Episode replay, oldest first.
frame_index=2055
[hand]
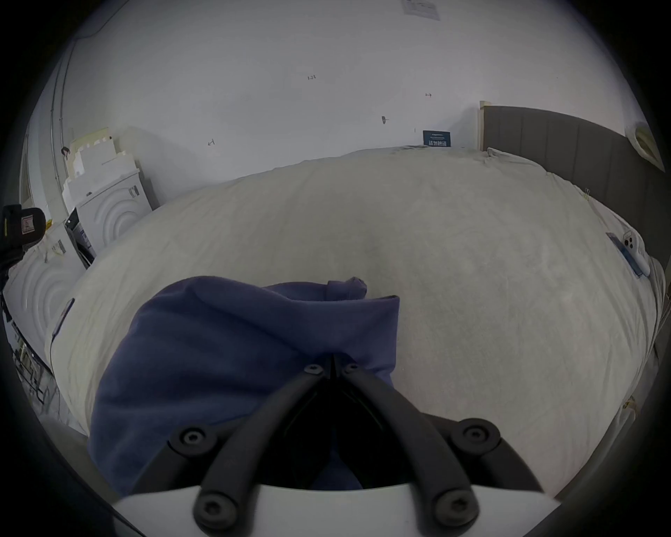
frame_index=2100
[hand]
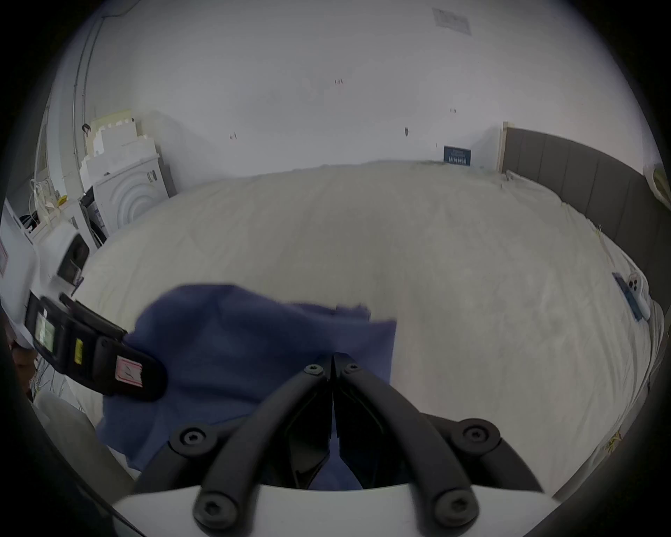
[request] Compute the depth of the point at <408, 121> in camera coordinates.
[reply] 81.5 cm
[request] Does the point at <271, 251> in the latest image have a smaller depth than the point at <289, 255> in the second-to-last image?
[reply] No
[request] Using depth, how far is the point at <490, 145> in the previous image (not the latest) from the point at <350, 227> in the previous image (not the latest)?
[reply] 110.8 cm
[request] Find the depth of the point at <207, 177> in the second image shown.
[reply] 107.2 cm
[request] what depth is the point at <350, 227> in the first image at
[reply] 26.2 cm
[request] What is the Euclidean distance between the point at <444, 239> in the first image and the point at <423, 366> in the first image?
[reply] 16.2 cm
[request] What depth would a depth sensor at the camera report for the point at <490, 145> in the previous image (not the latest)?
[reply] 71.4 cm
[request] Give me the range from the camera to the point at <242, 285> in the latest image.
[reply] 23.5 cm
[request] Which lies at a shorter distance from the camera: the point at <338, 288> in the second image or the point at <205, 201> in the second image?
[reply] The point at <338, 288> in the second image
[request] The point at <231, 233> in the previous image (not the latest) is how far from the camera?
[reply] 30.5 cm
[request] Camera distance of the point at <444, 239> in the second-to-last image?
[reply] 21.8 cm
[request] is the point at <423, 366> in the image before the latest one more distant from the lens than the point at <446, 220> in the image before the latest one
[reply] No
